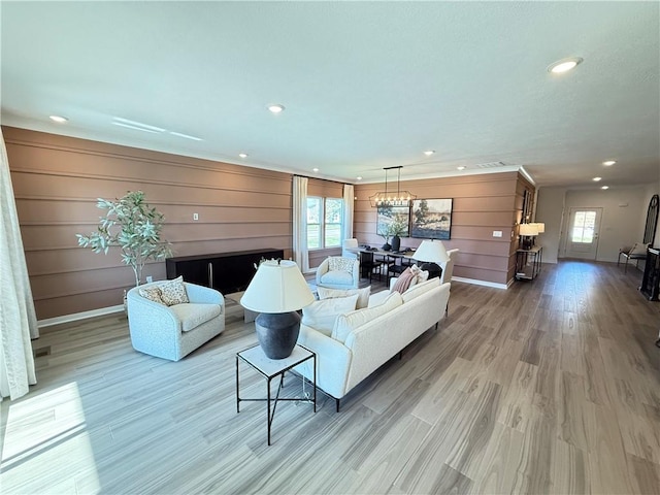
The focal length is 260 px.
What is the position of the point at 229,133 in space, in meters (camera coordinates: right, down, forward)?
(-1.40, -1.59, 3.66)

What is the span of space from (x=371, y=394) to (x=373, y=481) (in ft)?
2.59

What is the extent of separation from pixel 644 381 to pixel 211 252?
6147 mm

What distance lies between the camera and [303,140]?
3936 mm

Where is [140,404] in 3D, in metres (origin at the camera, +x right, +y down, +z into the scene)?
(-1.58, 1.31, 2.19)

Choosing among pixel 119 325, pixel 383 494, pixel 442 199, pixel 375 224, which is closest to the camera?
pixel 383 494

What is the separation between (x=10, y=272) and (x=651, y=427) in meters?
5.31

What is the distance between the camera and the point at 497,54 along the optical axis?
176 cm

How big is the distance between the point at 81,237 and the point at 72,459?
9.20ft

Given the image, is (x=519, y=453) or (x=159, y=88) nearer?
(x=519, y=453)

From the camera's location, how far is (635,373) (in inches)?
106

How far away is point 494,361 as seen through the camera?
9.57 ft

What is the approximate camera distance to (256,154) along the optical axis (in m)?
4.89

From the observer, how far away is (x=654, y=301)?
502cm

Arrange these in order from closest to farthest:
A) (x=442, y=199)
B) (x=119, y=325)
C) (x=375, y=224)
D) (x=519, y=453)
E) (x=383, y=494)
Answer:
(x=383, y=494) → (x=519, y=453) → (x=119, y=325) → (x=442, y=199) → (x=375, y=224)

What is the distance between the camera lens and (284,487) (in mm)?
1554

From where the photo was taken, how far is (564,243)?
10.4 meters

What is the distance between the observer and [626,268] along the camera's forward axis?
8.23 meters

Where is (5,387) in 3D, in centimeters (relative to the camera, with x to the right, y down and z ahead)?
(-276, 119, 223)

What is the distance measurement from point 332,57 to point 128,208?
3373 mm

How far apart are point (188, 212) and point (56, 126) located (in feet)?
6.40

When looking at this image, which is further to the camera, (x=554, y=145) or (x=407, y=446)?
(x=554, y=145)

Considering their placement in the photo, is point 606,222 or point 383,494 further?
point 606,222
